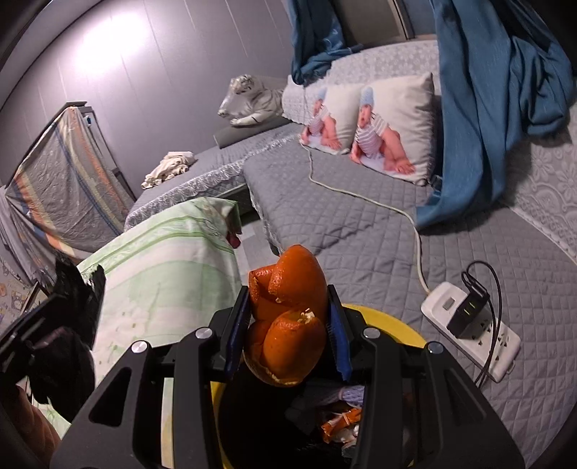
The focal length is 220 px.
In the comparison between the point at 232,129 and the yellow bin near 390,321, the closer to the camera is the yellow bin near 390,321.
The range from the camera to the point at 371,154 is 73.3 cm.
From the lens, the point at 322,389 is about 30.6 cm away.
From the look of it, the point at 364,343 is 7.3 cm from the camera.
